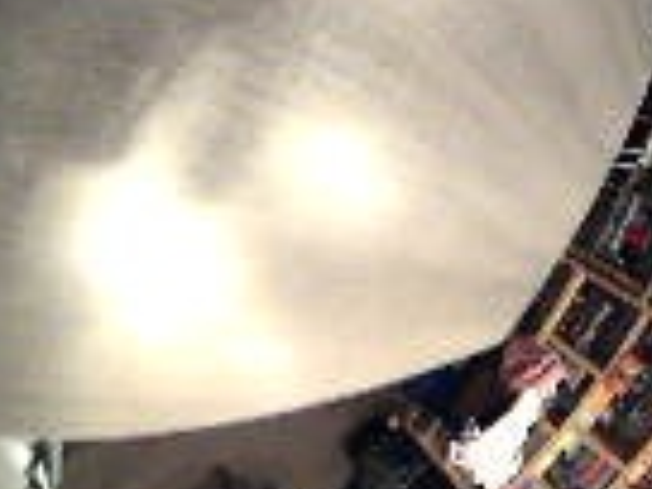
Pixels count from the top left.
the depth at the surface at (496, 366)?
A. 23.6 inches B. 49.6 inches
B
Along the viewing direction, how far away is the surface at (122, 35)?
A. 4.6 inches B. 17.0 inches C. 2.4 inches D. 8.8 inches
A
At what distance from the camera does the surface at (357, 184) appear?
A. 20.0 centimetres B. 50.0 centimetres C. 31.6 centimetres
A
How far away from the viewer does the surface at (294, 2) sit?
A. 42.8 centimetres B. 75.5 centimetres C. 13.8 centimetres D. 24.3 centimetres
C
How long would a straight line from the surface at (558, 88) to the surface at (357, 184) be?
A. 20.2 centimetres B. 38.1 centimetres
A
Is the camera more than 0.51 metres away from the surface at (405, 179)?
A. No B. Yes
A
